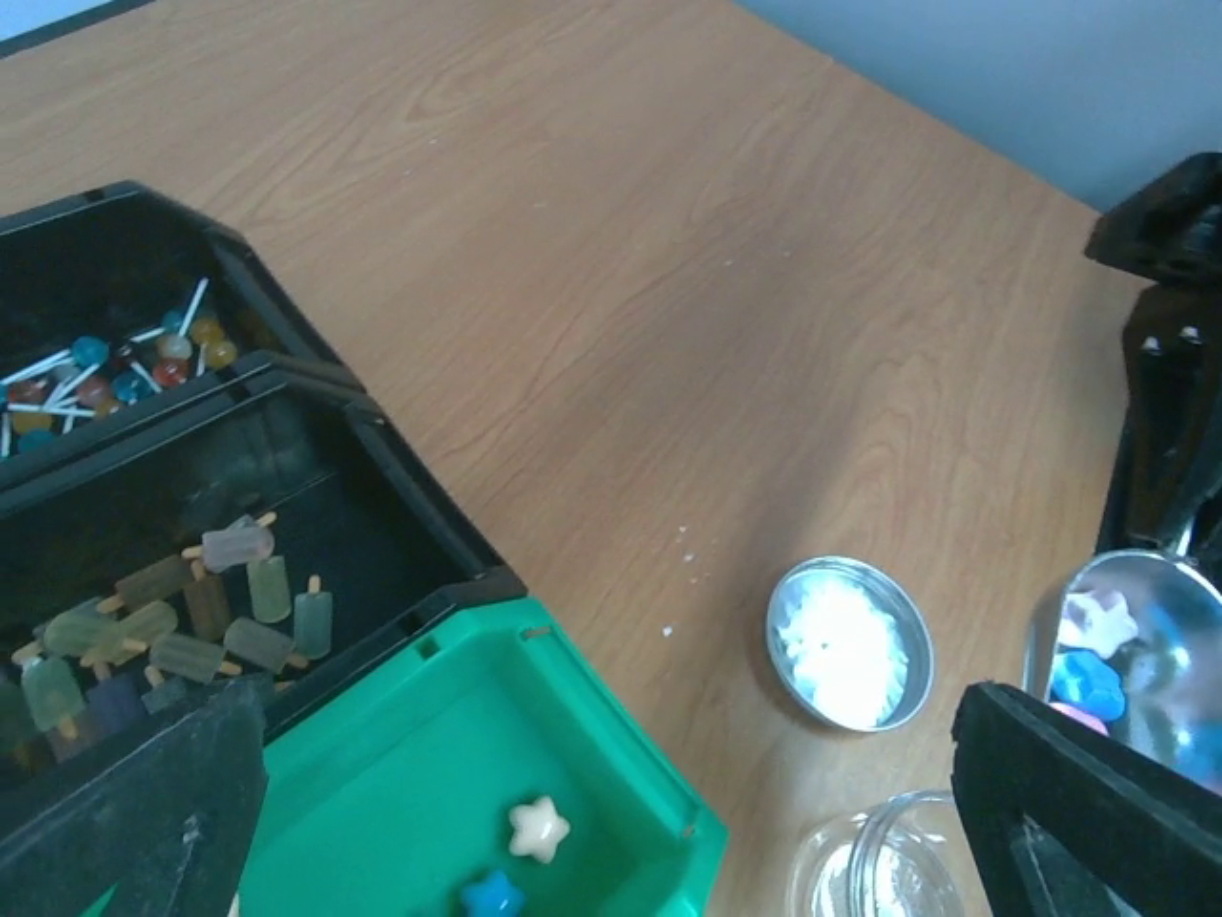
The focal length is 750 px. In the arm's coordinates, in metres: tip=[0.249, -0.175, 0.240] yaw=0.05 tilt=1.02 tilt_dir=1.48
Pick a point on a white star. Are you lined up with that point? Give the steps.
White star: pixel (541, 830)
Spot straight below the gripper: (483, 865)
Error right in the image ≈ 0.020 m
Error up in the image ≈ 0.011 m
Image right, in the arm's axes = (cos(yaw), sin(yaw)) = (cos(0.05), sin(0.05)) = (0.999, 0.050)
Image up, in the arm's axes = (-sin(yaw), cos(yaw)) = (-0.050, 0.999)
Move = error right × image right + error up × image up = 0.020 × (0.999, 0.050) + 0.011 × (-0.050, 0.999) = (0.019, 0.012) m
Target = tip + move = (0.249, -0.175) + (0.019, 0.012) = (0.268, -0.163) m
Distance to move = √(0.019² + 0.012²) = 0.022 m
Lined up (within 0.02 m)? 0.022 ≥ 0.02, so no
